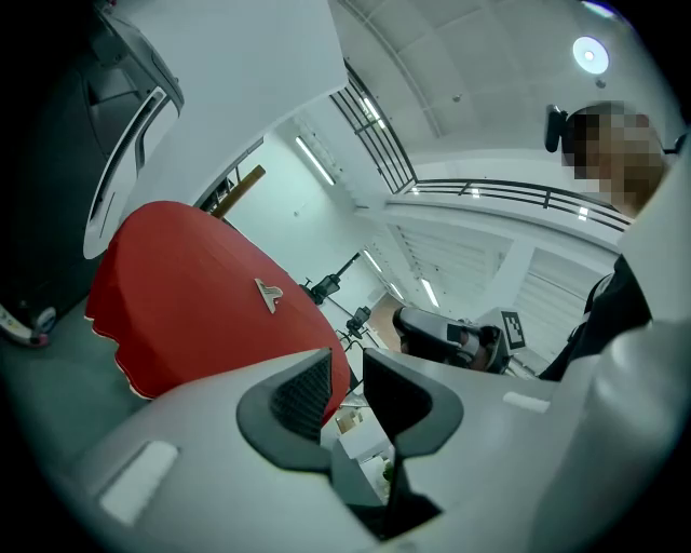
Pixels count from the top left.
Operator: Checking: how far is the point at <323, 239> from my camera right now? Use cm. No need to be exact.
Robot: 430 cm
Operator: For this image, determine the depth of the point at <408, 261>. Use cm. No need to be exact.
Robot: 409 cm
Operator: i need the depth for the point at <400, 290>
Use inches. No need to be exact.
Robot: 243 in
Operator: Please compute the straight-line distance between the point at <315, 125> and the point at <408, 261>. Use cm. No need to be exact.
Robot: 369 cm
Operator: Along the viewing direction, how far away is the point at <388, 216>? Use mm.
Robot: 3108 mm
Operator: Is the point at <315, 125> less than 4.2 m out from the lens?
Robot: Yes
